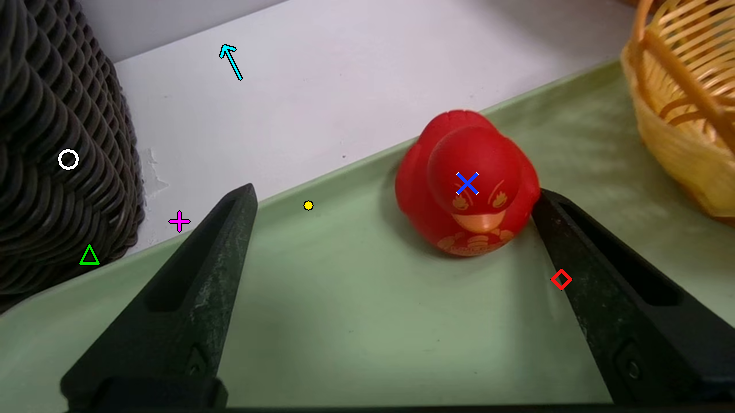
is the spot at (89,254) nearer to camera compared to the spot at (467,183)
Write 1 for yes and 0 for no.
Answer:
0
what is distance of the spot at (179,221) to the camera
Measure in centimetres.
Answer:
15.7cm
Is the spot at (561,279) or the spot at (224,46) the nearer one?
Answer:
the spot at (561,279)
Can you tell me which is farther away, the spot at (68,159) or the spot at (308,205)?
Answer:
the spot at (308,205)
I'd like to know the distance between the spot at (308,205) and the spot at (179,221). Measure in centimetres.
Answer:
5.8cm
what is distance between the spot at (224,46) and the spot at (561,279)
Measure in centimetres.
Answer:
22.1cm
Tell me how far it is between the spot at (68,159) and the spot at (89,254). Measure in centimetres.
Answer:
4.1cm
